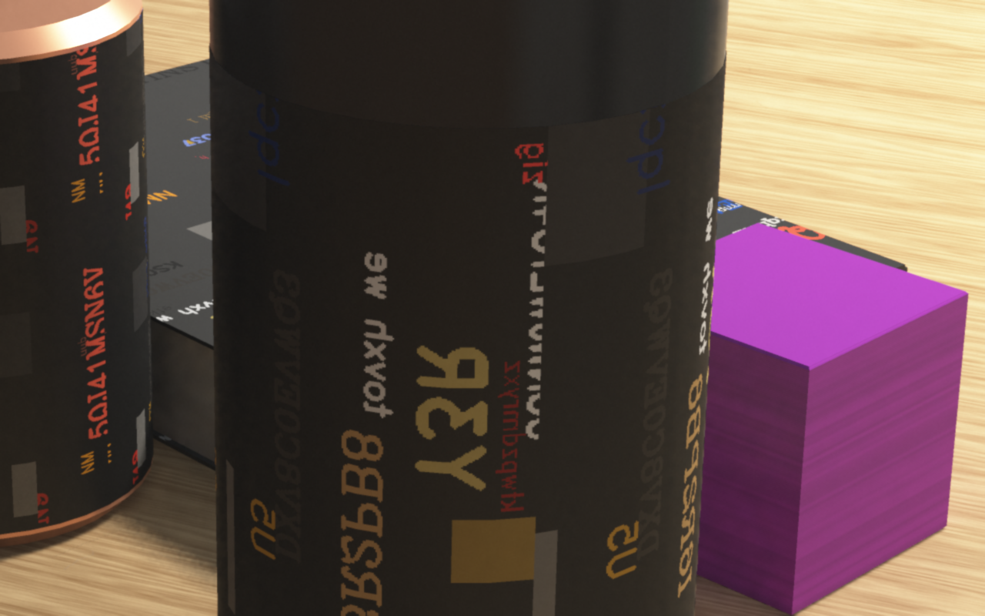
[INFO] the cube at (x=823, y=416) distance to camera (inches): 22.5
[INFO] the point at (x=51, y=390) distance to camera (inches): 23.2
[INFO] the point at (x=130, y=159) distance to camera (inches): 23.3
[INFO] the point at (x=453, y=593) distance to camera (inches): 16.8
